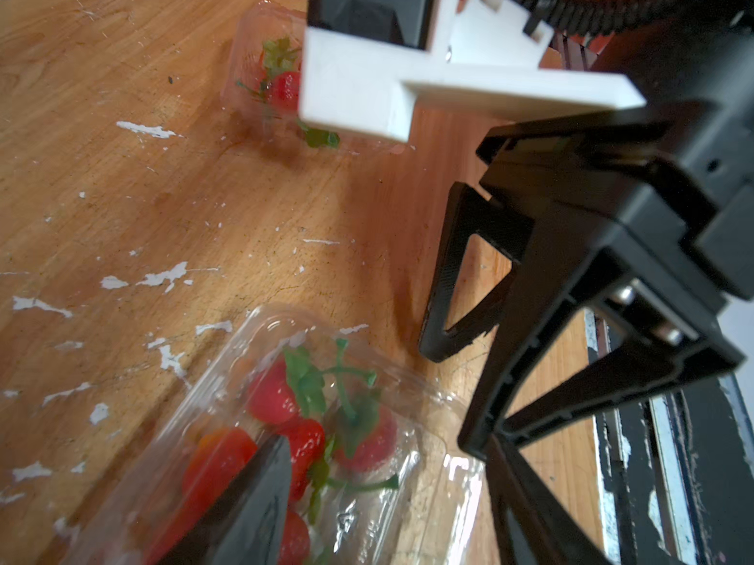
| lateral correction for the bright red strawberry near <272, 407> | left |
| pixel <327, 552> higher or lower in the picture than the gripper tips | lower |
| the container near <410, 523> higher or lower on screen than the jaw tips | lower |
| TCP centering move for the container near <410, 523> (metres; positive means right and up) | [0.01, -0.06] |
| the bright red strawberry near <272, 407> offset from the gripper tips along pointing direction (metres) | 0.03 |
